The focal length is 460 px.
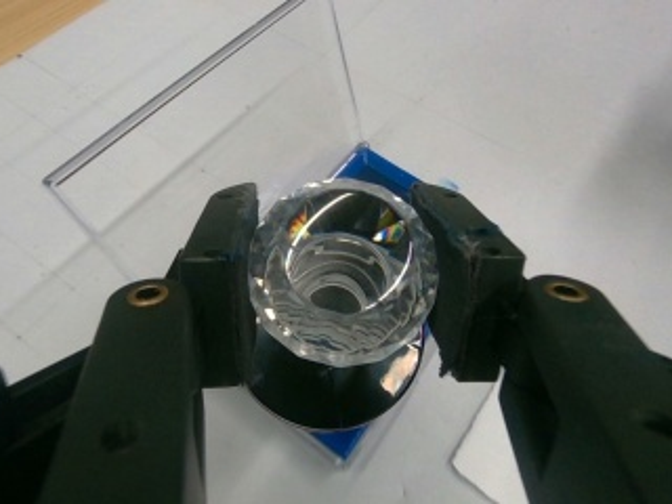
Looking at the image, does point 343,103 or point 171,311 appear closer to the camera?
point 171,311

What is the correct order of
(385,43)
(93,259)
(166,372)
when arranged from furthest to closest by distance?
(385,43) → (93,259) → (166,372)

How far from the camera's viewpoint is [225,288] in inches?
3.14

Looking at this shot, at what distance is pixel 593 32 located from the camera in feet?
1.115

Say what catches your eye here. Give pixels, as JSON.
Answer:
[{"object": "stamp", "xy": [343, 271]}]

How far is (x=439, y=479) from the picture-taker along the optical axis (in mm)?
186

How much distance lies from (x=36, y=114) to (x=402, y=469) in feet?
0.893

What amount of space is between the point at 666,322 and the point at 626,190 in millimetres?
80

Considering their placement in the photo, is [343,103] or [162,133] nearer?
[162,133]

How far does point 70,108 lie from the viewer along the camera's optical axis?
0.261 meters

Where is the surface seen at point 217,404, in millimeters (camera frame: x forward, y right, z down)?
(190, -50, 65)

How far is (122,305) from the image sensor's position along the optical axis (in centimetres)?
7.3

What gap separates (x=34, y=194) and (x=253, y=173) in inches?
4.53

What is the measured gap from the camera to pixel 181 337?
0.219 ft

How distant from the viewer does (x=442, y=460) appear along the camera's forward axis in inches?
7.46

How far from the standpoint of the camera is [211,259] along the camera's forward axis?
0.257ft

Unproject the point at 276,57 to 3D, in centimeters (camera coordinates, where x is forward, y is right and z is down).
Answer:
(29.7, -3.9, -12.7)

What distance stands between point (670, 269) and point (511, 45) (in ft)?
0.592
